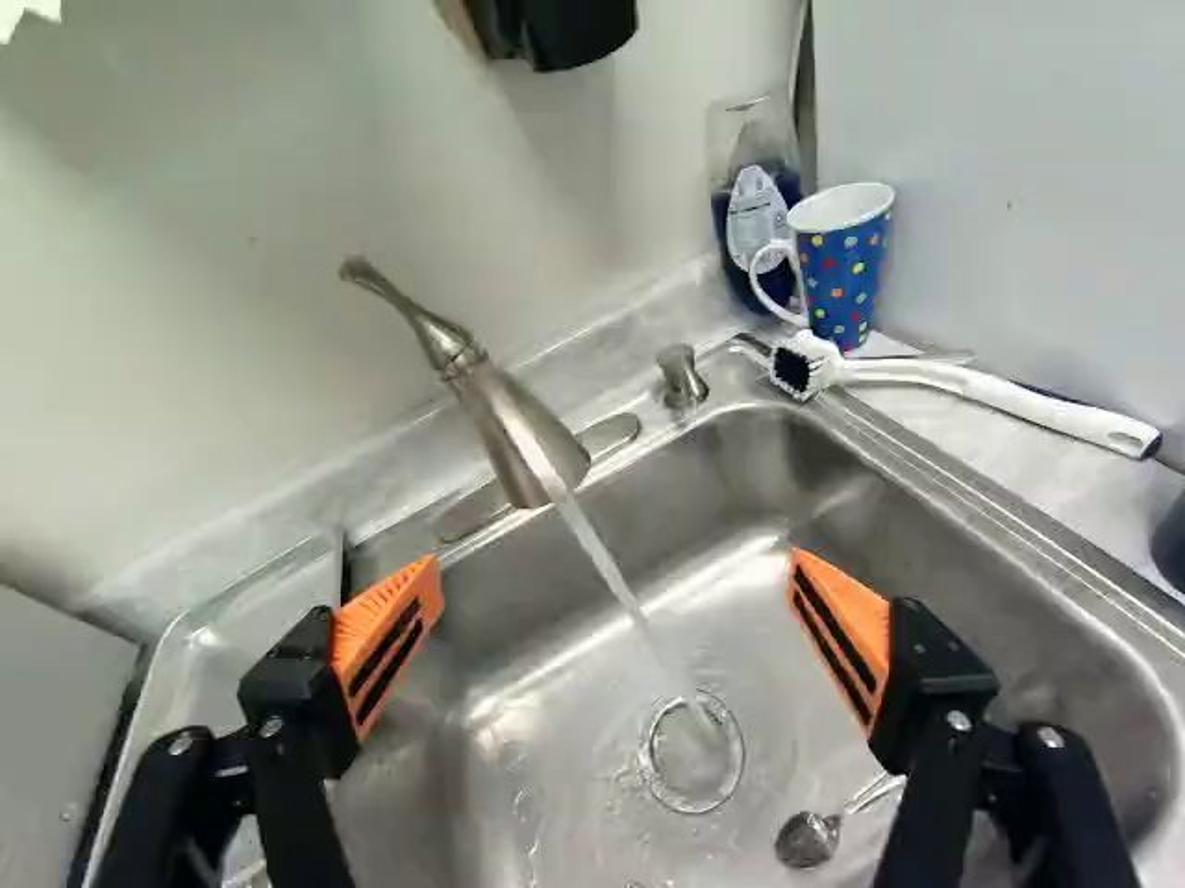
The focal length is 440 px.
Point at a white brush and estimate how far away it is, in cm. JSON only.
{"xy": [961, 387], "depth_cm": 37.9}
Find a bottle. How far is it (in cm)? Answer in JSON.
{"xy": [748, 208], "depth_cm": 44.5}
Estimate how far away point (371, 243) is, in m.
0.406
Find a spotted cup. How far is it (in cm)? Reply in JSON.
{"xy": [843, 280], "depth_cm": 41.1}
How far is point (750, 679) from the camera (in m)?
0.491
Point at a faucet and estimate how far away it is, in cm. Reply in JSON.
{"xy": [497, 424], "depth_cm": 24.3}
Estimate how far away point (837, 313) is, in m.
0.440
